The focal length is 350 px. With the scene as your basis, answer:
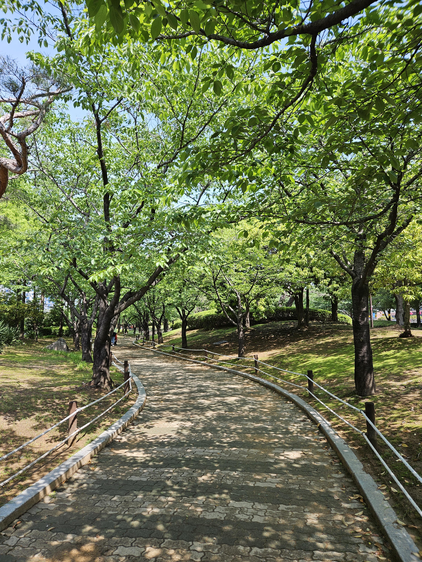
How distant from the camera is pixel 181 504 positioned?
4.95 m

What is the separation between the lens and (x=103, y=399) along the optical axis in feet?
37.3

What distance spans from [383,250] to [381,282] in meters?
6.12

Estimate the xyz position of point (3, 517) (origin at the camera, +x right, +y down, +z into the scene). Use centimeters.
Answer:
(-258, 294, 433)

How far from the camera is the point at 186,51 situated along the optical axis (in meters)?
4.96

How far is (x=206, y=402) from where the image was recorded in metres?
12.4

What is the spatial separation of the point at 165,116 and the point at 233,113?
17.3 feet

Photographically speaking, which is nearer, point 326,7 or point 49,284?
point 326,7

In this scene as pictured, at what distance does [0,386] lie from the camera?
11359mm

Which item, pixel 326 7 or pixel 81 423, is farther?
pixel 81 423

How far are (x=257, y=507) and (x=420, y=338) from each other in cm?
1526

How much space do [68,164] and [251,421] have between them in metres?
12.2

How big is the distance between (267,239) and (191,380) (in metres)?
8.74

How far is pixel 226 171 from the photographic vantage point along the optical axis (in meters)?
5.91

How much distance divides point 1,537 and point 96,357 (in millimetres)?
8852

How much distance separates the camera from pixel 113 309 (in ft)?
40.7

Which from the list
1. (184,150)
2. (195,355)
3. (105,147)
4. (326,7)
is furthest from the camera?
(195,355)

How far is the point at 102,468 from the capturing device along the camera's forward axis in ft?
20.9

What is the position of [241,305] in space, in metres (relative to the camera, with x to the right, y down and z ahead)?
(1.90, 1.50, 21.48)

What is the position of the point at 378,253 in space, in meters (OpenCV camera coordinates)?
(4.55, -0.76, 9.48)

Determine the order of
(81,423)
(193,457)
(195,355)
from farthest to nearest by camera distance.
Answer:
(195,355), (81,423), (193,457)

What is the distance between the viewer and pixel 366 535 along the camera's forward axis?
13.5 feet

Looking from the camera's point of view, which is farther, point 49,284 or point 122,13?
point 49,284
